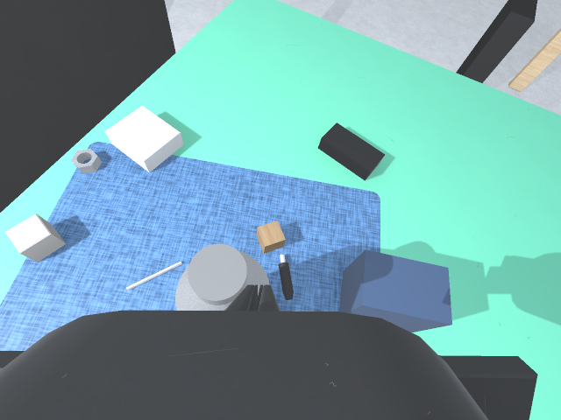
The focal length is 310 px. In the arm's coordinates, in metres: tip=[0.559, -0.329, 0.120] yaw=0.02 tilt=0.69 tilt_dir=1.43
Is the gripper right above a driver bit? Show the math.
Driver bit: pixel (153, 276)
Going straight down, the gripper lands at: (252, 328)
Error right in the picture ≈ -0.105 m
Error up in the picture ≈ 0.063 m
Picture right, in the arm's axes = (cos(yaw), sin(yaw)) = (cos(0.02), sin(0.02)) = (1.000, 0.020)
Picture up, in the arm's axes = (-sin(yaw), cos(yaw)) = (-0.020, 1.000)
Move = error right × picture right + error up × picture up = -0.105 × (1.000, 0.020) + 0.063 × (-0.020, 1.000) = (-0.106, 0.061) m
New position = tip + move = (0.559, -0.329) + (-0.106, 0.061) = (0.453, -0.268) m
Distance to move = √((-0.106)² + 0.061²) = 0.122 m
Lined up (within 0.02 m)? 0.122 ≥ 0.02, so no
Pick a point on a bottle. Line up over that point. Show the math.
Bottle: pixel (216, 278)
Going straight down, the gripper lands at: (252, 328)
Error right in the picture ≈ -0.021 m
Error up in the picture ≈ 0.018 m
Picture right, in the arm's axes = (cos(yaw), sin(yaw)) = (cos(0.02), sin(0.02)) = (1.000, 0.020)
Picture up, in the arm's axes = (-sin(yaw), cos(yaw)) = (-0.020, 1.000)
Move = error right × picture right + error up × picture up = -0.021 × (1.000, 0.020) + 0.018 × (-0.020, 1.000) = (-0.021, 0.018) m
New position = tip + move = (0.559, -0.329) + (-0.021, 0.018) = (0.538, -0.311) m
Distance to move = √((-0.021)² + 0.018²) = 0.028 m
Lined up already (within 0.02 m)? 0.028 ≥ 0.02, so no
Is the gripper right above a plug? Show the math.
Plug: pixel (286, 278)
Going straight down, the gripper lands at: (252, 328)
Error right in the picture ≈ 0.036 m
Error up in the picture ≈ 0.063 m
Picture right, in the arm's axes = (cos(yaw), sin(yaw)) = (cos(0.02), sin(0.02)) = (1.000, 0.020)
Picture up, in the arm's axes = (-sin(yaw), cos(yaw)) = (-0.020, 1.000)
Move = error right × picture right + error up × picture up = 0.036 × (1.000, 0.020) + 0.063 × (-0.020, 1.000) = (0.035, 0.064) m
New position = tip + move = (0.559, -0.329) + (0.035, 0.064) = (0.594, -0.265) m
Distance to move = √(0.035² + 0.064²) = 0.073 m
Lined up (within 0.02 m)? 0.073 ≥ 0.02, so no
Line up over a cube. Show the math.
Cube: pixel (270, 236)
Going straight down, the gripper lands at: (252, 328)
Error right in the picture ≈ 0.017 m
Error up in the picture ≈ 0.106 m
Picture right, in the arm's axes = (cos(yaw), sin(yaw)) = (cos(0.02), sin(0.02)) = (1.000, 0.020)
Picture up, in the arm's axes = (-sin(yaw), cos(yaw)) = (-0.020, 1.000)
Move = error right × picture right + error up × picture up = 0.017 × (1.000, 0.020) + 0.106 × (-0.020, 1.000) = (0.015, 0.106) m
New position = tip + move = (0.559, -0.329) + (0.015, 0.106) = (0.574, -0.223) m
Distance to move = √(0.015² + 0.106²) = 0.107 m
Lined up already (within 0.02 m)? 0.107 ≥ 0.02, so no
